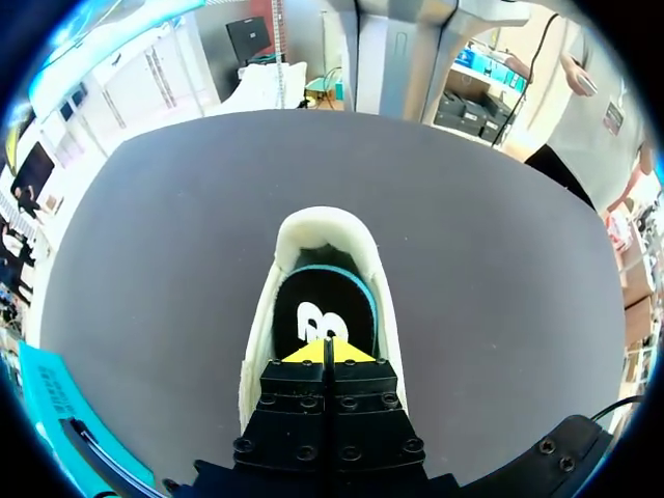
farther from camera (the point at (370,382) vs the point at (260,134)): The point at (260,134).
nearest to cam (the point at (321,112)|the point at (387,260)): The point at (387,260).
the point at (330,247) depth from viewpoint: 10.4 cm.
the point at (196,260) z distance from camera: 21.9 cm.
distance the point at (260,134) to the point at (330,247): 31.9 cm.
